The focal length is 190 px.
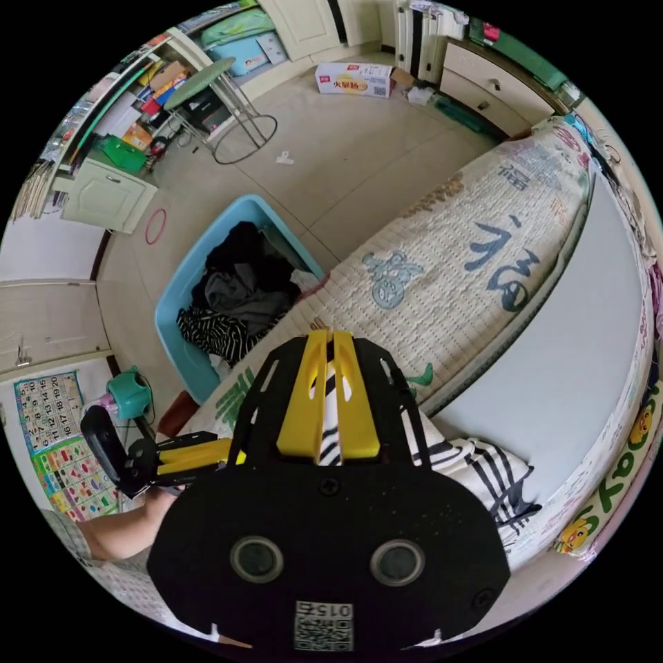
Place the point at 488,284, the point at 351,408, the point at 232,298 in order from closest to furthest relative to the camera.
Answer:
the point at 351,408, the point at 488,284, the point at 232,298

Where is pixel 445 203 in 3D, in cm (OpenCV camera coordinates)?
(15.1, -17.7, 19.9)

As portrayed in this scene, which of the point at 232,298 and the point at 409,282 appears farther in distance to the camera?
the point at 232,298

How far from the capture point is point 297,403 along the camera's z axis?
74 mm

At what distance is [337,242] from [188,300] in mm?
526

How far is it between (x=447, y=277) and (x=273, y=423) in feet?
0.730

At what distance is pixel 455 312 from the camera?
0.191 metres

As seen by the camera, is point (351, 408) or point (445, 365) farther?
point (445, 365)

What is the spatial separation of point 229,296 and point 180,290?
208 millimetres

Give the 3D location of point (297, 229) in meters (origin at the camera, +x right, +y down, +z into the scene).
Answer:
(-0.125, -0.373, 0.623)

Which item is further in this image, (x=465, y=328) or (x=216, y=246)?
(x=216, y=246)

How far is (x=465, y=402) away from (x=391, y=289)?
0.156 metres

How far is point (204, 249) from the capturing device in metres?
0.455

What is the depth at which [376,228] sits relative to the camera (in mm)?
591

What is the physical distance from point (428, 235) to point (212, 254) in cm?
54.0

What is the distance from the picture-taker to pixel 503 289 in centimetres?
17.3

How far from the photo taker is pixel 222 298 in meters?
0.464

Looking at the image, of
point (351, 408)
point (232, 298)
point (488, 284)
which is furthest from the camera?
point (232, 298)

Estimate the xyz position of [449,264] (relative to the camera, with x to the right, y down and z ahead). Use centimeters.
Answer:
(13.6, -8.2, 19.4)

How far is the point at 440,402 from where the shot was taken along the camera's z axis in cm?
18.7

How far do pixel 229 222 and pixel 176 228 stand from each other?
25.01 inches

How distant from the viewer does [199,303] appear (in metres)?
0.495

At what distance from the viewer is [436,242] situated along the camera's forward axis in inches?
7.81
